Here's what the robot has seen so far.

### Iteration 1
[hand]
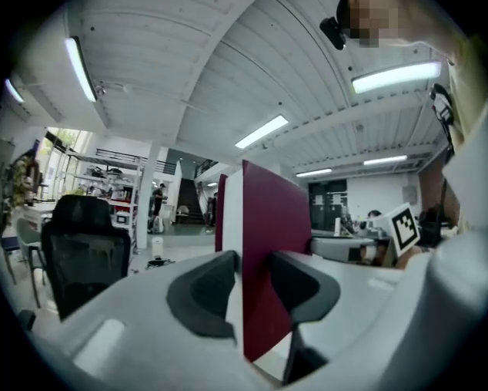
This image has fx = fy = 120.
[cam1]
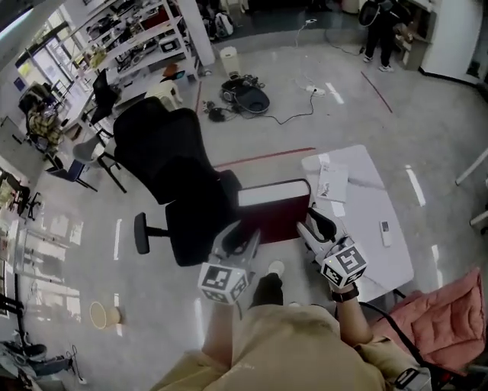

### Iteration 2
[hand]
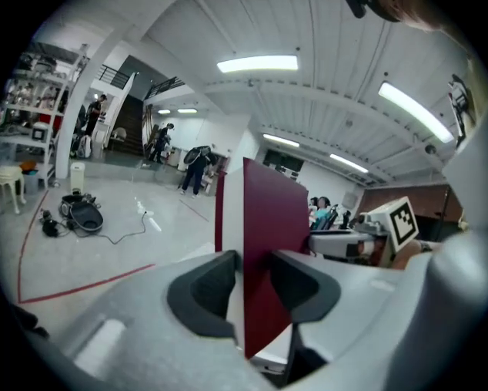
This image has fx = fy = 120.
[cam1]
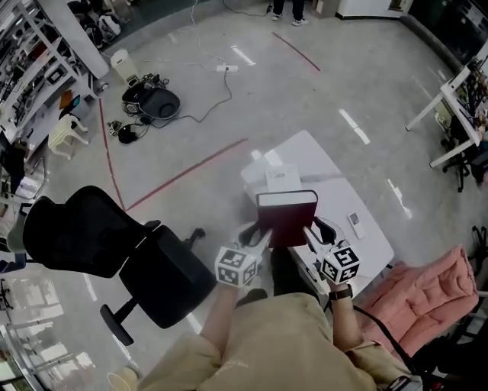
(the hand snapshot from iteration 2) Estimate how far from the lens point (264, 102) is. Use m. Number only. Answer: 2.38
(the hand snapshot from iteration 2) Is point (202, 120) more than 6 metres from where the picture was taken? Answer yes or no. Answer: no
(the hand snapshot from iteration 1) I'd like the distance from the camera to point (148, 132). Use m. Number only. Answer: 2.34
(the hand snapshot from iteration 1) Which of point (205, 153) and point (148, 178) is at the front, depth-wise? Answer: point (148, 178)
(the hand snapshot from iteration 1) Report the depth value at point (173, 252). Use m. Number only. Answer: 2.34
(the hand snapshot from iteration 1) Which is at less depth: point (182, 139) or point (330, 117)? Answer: point (330, 117)
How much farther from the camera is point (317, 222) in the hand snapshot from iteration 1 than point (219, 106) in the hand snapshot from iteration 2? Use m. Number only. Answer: 1.80
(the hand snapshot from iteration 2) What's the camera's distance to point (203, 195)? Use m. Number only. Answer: 3.32
